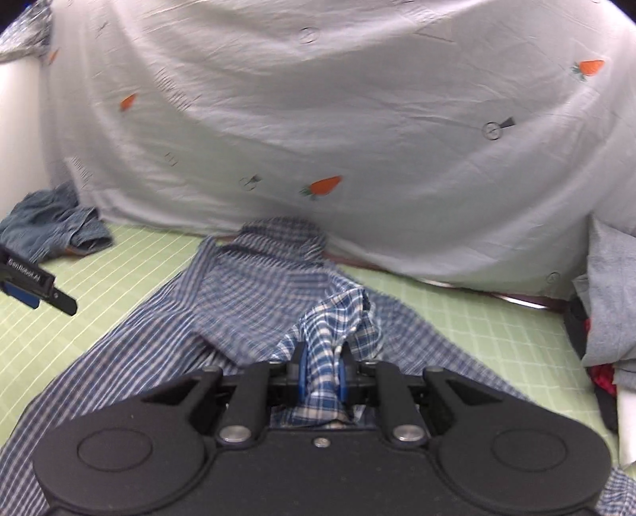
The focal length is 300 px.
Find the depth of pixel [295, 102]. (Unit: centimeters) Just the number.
36.4
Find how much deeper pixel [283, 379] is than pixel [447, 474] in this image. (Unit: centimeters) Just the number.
5.4
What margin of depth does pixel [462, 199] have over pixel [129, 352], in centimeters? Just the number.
11.1
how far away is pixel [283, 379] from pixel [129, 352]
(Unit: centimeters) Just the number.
28.1
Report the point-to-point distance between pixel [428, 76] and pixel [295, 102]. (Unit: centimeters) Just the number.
18.5
